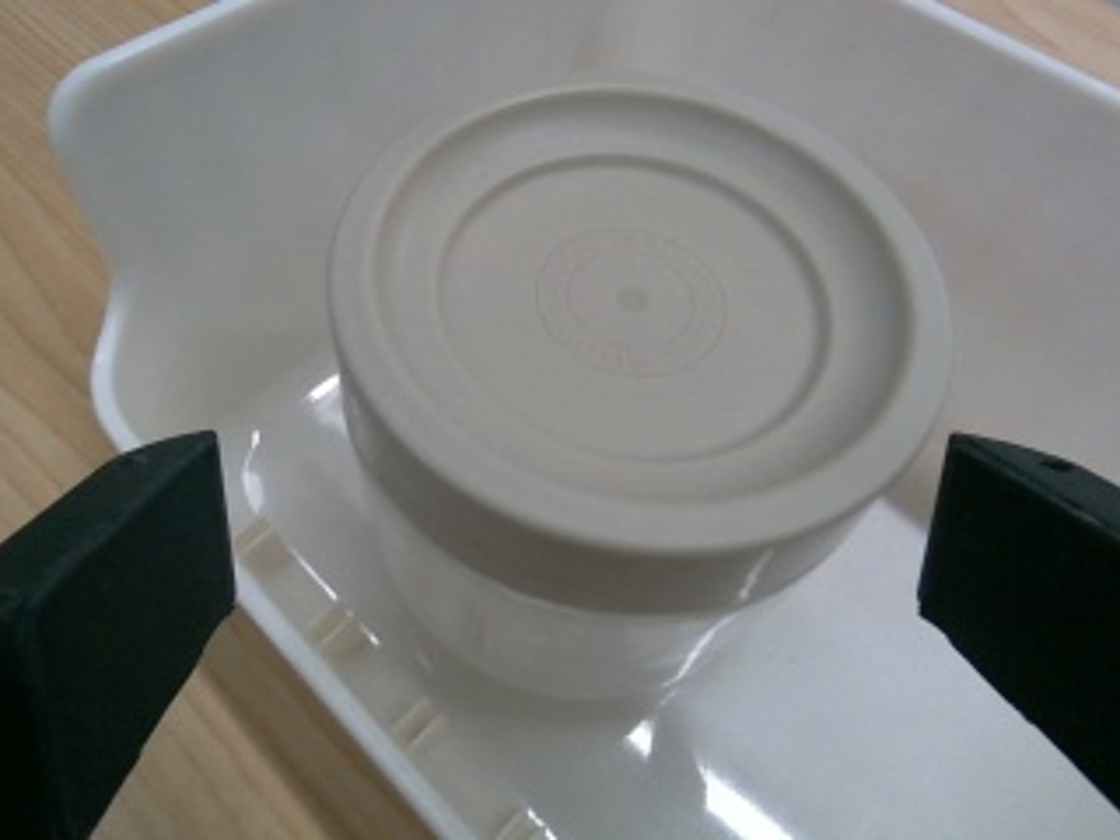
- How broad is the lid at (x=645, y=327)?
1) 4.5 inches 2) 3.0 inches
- 2
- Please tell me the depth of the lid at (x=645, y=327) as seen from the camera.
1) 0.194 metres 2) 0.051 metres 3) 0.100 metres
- 3
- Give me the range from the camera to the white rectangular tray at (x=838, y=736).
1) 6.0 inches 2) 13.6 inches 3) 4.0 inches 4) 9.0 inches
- 1
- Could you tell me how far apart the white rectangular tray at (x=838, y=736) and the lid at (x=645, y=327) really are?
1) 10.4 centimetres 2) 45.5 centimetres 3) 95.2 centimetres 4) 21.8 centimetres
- 1
